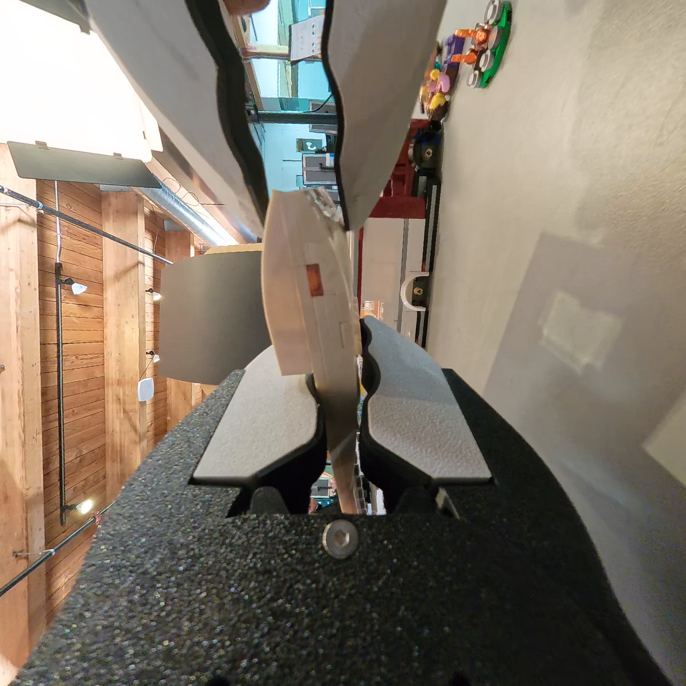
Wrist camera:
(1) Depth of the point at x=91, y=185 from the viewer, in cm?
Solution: 307.1
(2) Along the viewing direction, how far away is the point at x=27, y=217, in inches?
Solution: 79.9
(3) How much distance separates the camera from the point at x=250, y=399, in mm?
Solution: 83
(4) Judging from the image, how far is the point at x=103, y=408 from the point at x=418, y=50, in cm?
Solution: 422.5
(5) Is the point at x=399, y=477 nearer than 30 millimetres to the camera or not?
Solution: no
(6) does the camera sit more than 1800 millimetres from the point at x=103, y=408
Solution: yes
